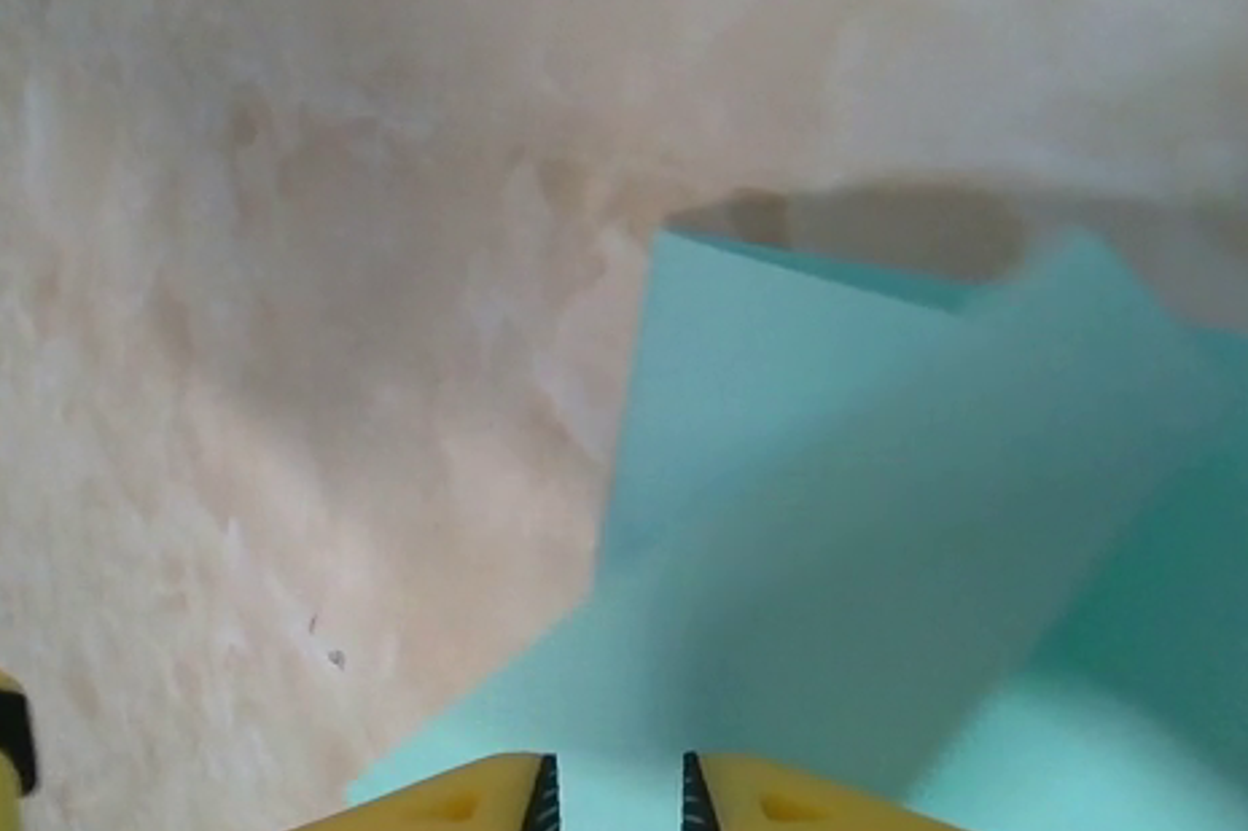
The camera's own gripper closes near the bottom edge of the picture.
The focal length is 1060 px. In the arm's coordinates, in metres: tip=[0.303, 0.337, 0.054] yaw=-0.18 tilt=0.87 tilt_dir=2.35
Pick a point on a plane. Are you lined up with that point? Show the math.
Plane: pixel (966, 528)
Going straight down, the gripper lands at: (866, 707)
Offset right in the picture ≈ 0.012 m
Offset up in the picture ≈ 0.022 m
Picture right, in the arm's axes = (cos(yaw), sin(yaw)) = (cos(-0.18), sin(-0.18)) = (0.984, -0.179)
Picture up, in the arm's axes = (-sin(yaw), cos(yaw)) = (0.179, 0.984)
Move = offset right · picture right + offset up · picture up = 0.012 · (0.984, -0.179) + 0.022 · (0.179, 0.984) = (0.016, 0.019) m
New position = tip + move = (0.303, 0.337) + (0.016, 0.019) = (0.319, 0.356) m
Distance to move = √(0.016² + 0.019²) = 0.025 m
Lined up (within 0.02 m)? 0.025 ≥ 0.02, so no
